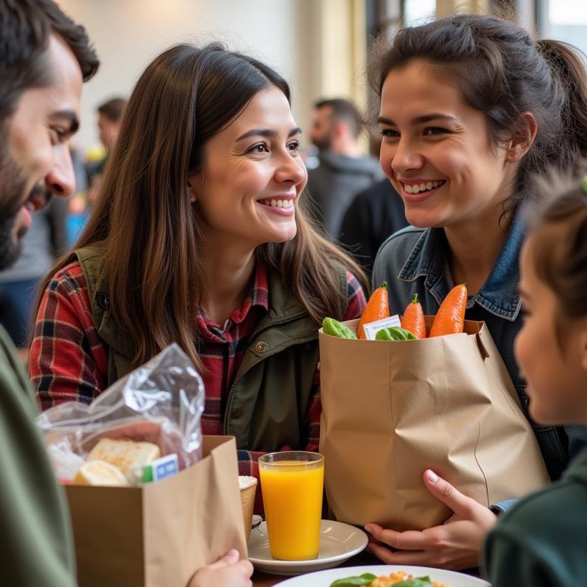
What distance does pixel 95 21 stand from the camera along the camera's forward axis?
9.68 m

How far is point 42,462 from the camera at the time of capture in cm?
86

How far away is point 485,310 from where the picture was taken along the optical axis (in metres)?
1.68

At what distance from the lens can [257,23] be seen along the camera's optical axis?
9.58m

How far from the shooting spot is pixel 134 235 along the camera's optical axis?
1.83 m

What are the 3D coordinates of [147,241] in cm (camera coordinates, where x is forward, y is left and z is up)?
(182, 28, 10)

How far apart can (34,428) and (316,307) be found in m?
1.00

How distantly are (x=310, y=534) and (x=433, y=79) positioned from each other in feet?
2.81

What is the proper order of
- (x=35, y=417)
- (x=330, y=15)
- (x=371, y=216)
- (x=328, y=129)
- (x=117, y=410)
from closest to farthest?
1. (x=35, y=417)
2. (x=117, y=410)
3. (x=371, y=216)
4. (x=328, y=129)
5. (x=330, y=15)

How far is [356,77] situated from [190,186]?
2.33ft

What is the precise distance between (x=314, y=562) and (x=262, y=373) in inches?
20.5

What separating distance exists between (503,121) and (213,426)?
2.51ft

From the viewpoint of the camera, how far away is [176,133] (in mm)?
1836

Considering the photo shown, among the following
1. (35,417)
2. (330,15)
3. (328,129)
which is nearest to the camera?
(35,417)

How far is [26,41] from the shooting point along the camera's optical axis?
1042 mm

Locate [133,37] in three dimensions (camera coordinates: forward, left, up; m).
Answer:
(9.81, 1.63, 2.61)

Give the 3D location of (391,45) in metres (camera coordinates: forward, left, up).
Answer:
(1.86, -0.19, 0.48)

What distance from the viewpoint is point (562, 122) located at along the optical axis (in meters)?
1.84

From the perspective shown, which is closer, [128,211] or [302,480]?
[302,480]

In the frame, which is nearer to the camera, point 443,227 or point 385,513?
point 385,513

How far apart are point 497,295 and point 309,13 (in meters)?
8.33

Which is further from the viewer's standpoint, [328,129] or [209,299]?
[328,129]

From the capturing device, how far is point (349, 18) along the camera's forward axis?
903 centimetres
